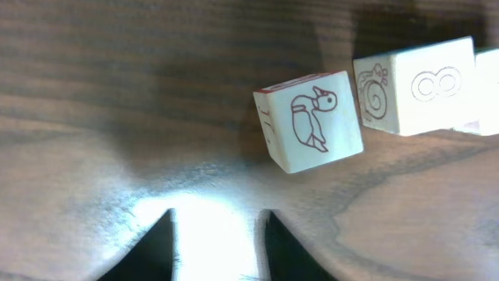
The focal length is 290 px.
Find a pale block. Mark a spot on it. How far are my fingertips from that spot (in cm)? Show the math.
Where the fingertips would meet: pixel (216, 224), depth ≈ 9.5 cm
Pale block: pixel (415, 82), depth ≈ 10.1 cm
Ahead = object depth - fingertip depth = 10.1 - 9.5 = 0.6 cm
Right of the fingertips ≈ 7.1 cm
Down from the fingertips ≈ -4.8 cm
Total distance = √(ahead² + right² + down²) = √(0.6² + 7.1² + (-4.8)²) = 8.6 cm
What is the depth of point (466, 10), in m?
0.129
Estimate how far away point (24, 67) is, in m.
0.120
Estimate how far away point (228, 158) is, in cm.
13.2
